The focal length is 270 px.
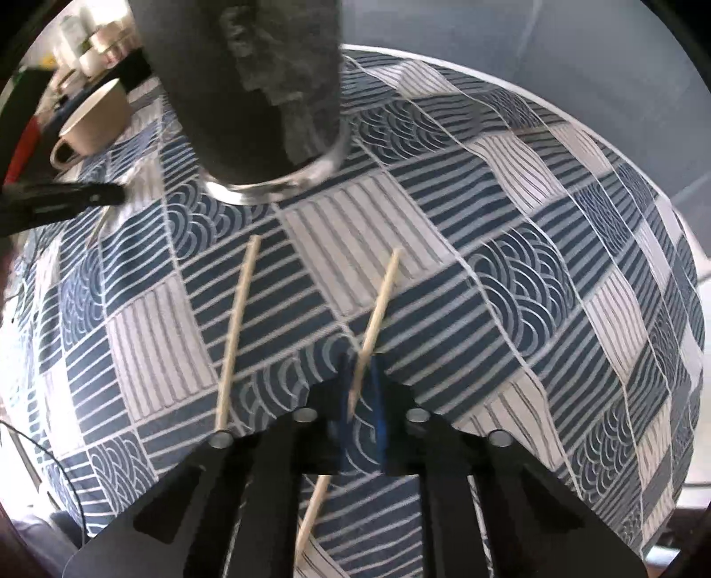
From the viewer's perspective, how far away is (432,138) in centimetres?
18.1

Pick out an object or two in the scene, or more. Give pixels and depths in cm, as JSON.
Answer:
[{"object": "patterned tablecloth", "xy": [533, 267], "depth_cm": 14.8}]

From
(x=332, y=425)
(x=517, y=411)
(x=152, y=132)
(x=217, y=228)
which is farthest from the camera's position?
(x=152, y=132)

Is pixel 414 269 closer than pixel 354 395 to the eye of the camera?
No

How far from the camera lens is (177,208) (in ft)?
0.526

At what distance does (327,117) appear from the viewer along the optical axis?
5.08 inches

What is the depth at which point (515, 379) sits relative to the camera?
12.8cm

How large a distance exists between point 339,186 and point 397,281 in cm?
7.2

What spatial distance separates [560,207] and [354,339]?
0.193m

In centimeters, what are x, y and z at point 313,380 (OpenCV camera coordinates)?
(-2.0, 4.1, 12.8)

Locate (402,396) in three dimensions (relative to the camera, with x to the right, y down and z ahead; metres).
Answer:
(0.017, 0.036, 0.092)

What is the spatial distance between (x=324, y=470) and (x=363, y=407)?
60 mm

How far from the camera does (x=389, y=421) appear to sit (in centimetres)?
7.9

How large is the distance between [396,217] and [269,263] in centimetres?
7.8

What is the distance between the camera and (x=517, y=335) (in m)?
0.135

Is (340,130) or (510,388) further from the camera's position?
(340,130)

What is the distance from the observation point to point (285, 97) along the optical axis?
99 mm

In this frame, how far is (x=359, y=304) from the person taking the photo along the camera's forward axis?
0.460 feet
